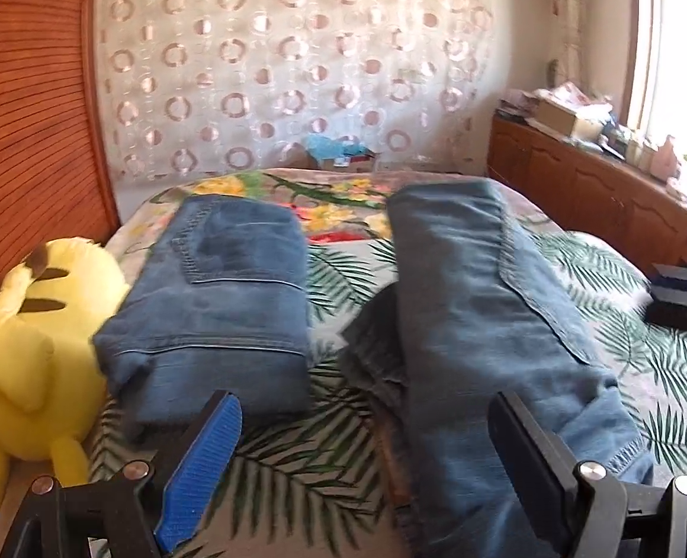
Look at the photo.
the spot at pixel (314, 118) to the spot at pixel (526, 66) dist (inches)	54
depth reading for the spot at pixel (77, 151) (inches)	31
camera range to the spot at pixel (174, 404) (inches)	7
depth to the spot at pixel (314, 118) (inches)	74
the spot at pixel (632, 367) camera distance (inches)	10
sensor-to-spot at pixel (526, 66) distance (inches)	72
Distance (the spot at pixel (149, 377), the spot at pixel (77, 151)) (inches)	39
